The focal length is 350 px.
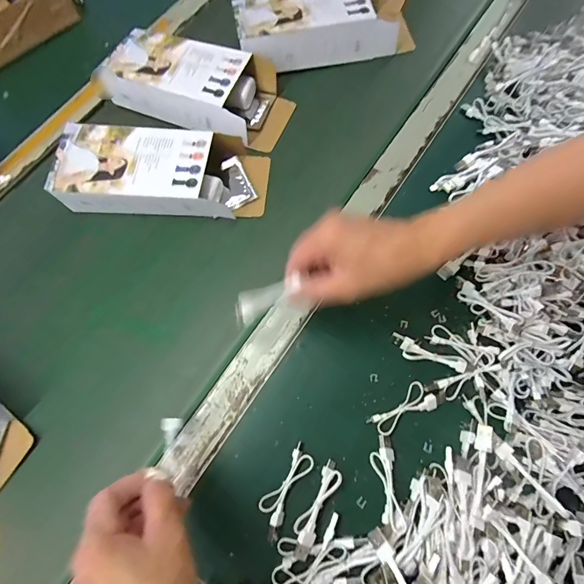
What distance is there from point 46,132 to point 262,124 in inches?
12.40

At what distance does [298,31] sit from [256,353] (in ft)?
1.402

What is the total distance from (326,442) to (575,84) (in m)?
0.483

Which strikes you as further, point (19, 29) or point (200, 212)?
point (19, 29)

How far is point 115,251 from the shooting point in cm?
47.9

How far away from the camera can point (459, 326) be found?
37.3 cm

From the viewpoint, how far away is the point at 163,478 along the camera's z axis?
275 millimetres

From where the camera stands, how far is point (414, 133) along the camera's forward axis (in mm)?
465

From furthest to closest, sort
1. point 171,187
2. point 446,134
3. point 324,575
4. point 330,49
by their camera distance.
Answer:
point 330,49
point 446,134
point 171,187
point 324,575

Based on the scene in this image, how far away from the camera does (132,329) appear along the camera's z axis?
484 millimetres

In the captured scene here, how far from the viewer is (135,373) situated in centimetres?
47.2

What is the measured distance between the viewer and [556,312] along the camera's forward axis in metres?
0.351

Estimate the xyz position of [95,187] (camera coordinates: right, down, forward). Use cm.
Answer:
(-22.9, -12.2, 41.3)

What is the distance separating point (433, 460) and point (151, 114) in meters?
0.556

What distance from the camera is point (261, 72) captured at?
49.0cm

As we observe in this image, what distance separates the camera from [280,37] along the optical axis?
47.6 centimetres

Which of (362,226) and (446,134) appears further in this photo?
(446,134)

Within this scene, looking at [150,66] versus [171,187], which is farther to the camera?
[150,66]

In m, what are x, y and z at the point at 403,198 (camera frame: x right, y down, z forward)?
(0.136, -0.113, 0.429)

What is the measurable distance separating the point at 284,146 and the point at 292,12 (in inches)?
6.71

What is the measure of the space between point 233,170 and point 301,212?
159mm

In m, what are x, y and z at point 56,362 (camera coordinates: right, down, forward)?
(-0.279, 0.084, 0.419)

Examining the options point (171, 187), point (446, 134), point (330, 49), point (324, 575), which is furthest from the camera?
point (330, 49)
